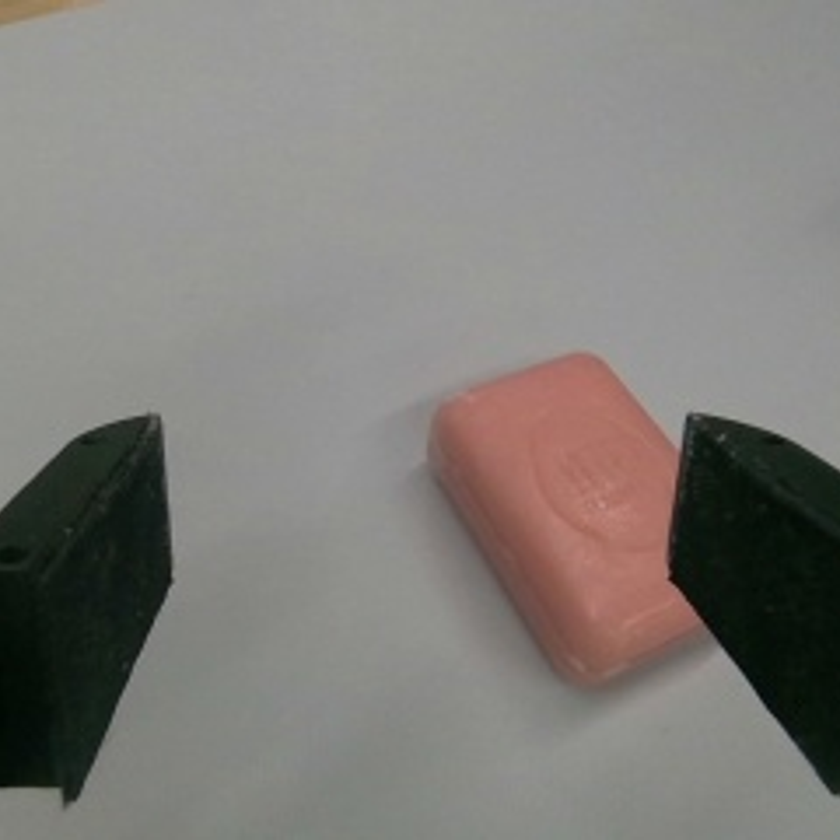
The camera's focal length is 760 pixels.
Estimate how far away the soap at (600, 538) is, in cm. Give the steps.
Actual size ≈ 7.7 cm
Edges: (502, 374), (666, 648)
Size in pixels = √((666 - 502)² + (648 - 374)²) = 319 px
Depth = focal length × actual size / size in pixels = 760 × 7.7 / 319 = 18.3 cm
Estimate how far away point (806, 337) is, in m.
0.254
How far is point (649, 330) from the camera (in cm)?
25.2
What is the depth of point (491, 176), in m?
0.297
